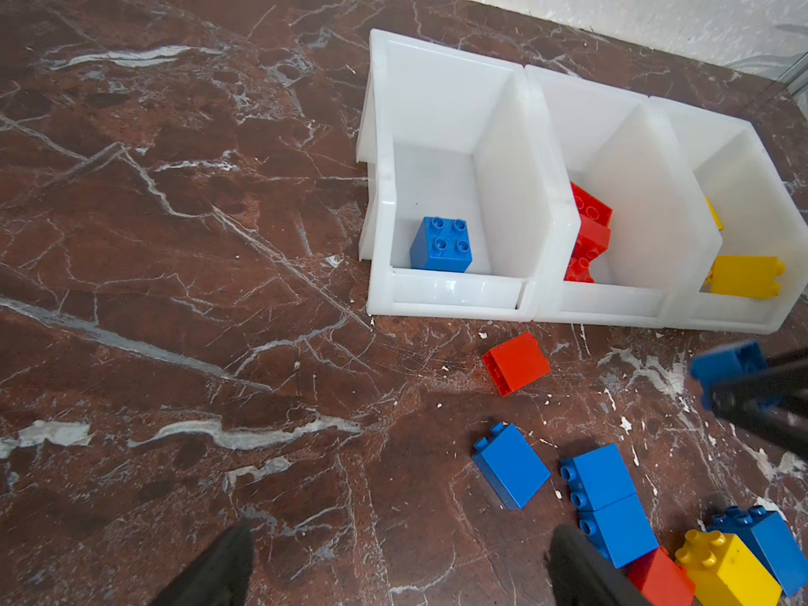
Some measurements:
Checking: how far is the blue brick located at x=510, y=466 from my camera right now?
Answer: About 23.8 centimeters from the camera.
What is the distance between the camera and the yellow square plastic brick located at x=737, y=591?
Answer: Close to 22.8 centimeters.
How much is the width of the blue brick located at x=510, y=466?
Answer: It's about 3.5 centimeters across.
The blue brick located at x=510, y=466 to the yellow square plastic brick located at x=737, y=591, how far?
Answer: Just about 15.1 centimeters.
